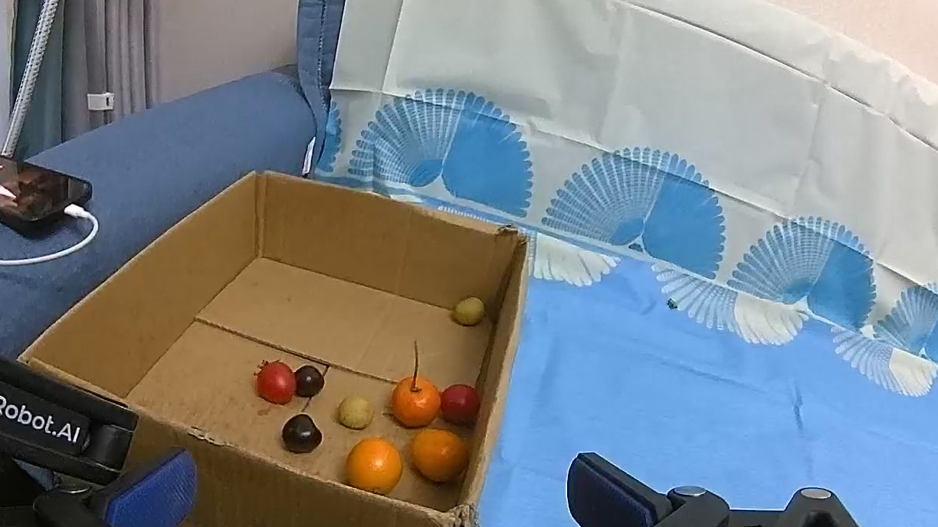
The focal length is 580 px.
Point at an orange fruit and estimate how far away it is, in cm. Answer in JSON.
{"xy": [373, 463], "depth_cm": 36.4}
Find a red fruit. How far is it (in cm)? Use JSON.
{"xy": [275, 380], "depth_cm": 43.9}
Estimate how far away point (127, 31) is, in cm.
94.1
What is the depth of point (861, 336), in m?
0.66
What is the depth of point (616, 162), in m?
0.73
